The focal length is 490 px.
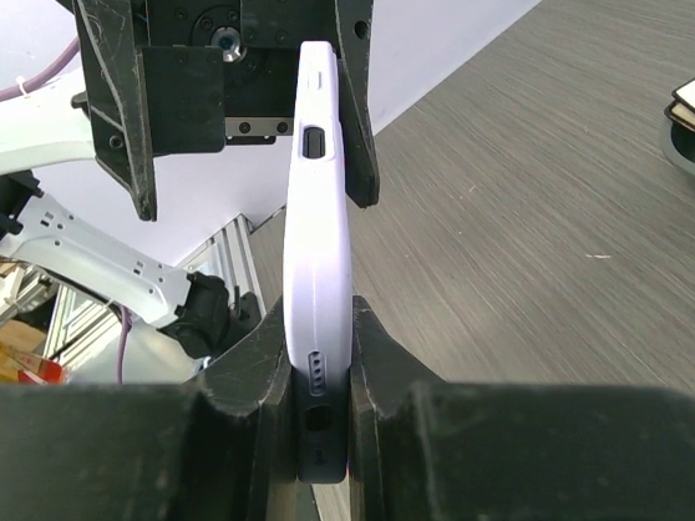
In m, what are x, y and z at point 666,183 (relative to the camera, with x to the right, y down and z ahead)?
(0.313, -0.075, 0.480)

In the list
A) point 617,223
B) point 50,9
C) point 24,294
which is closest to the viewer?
point 617,223

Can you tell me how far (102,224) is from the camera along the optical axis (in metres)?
0.847

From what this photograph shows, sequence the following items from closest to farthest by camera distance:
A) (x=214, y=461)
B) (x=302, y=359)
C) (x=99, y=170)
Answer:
(x=214, y=461), (x=302, y=359), (x=99, y=170)

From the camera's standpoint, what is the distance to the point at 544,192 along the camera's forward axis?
55.5 centimetres

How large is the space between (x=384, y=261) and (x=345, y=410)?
0.549m

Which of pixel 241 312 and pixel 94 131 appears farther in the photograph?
pixel 241 312

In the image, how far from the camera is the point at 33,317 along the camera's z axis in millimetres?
1350

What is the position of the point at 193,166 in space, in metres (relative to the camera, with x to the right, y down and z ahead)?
(-0.266, -0.163, 0.830)

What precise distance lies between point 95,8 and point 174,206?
0.728 meters

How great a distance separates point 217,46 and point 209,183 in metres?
0.662

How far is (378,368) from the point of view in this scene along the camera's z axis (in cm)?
8.8

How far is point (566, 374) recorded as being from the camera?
1.437 ft

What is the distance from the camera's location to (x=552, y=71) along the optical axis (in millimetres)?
654

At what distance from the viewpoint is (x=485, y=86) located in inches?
28.24

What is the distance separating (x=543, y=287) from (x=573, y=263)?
3.7 centimetres

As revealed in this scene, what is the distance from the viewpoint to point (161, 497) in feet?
0.105

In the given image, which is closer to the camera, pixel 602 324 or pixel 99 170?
pixel 602 324

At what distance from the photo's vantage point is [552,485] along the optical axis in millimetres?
30

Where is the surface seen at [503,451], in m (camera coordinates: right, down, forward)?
(0.010, 0.012, 0.032)

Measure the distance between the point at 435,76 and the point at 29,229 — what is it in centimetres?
67.7

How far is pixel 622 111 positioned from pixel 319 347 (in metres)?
0.596
